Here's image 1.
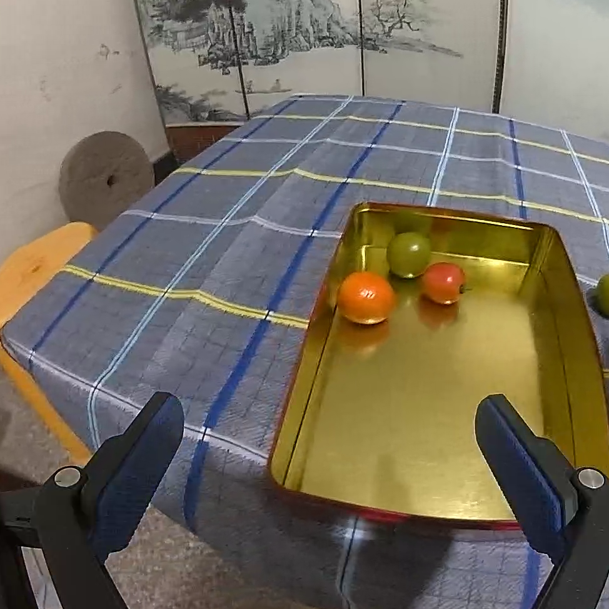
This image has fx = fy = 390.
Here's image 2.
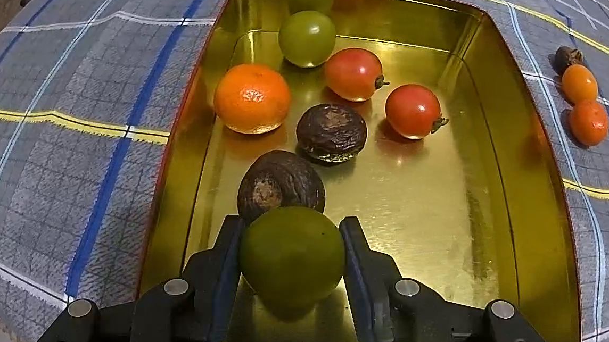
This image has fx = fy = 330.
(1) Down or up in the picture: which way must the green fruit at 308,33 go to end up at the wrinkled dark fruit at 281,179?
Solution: down
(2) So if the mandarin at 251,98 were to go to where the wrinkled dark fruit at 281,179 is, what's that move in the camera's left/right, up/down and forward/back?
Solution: right: 1.5 centimeters, down: 3.7 centimeters, back: 2.1 centimeters
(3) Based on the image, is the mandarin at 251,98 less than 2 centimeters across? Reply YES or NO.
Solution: NO
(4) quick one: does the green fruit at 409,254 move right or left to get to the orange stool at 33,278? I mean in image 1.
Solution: left
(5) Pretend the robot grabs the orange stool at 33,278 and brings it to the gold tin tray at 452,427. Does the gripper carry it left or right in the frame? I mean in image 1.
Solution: right
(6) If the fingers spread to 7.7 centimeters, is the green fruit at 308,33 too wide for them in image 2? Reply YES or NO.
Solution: NO
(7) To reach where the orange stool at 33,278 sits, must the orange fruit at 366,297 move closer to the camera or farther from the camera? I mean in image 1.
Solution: farther
